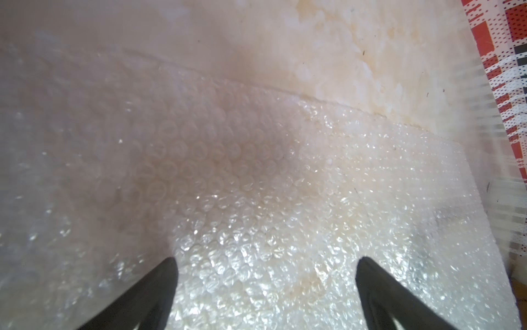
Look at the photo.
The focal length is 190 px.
Measured along the approach axis, the fingertips are short of the bubble wrap at (257, 186) by 1.7 inches.
The alignment correction needed for the bubble wrap at (257, 186) in the gripper's own frame is 0.2 inches to the left and 0.7 inches up.
